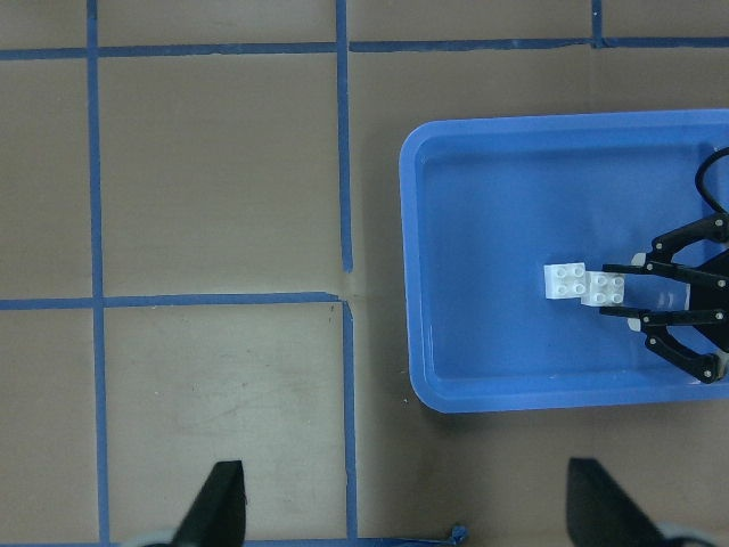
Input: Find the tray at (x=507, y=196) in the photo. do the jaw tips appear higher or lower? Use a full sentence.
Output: The jaw tips are lower in the photo.
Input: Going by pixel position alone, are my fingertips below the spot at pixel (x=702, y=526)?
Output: No.
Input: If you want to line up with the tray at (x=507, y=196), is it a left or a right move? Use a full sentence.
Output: Aligning the TCP with the tray requires a shift to the right.
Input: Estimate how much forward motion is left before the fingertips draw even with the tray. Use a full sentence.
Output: Measured along the approach axis, the fingertips are short of the tray by 36.3 cm.
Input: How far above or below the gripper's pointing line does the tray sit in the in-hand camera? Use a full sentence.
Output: To bring the jaws onto the tray vertically in the wrist view, the gripper should travel 9.4 cm up.
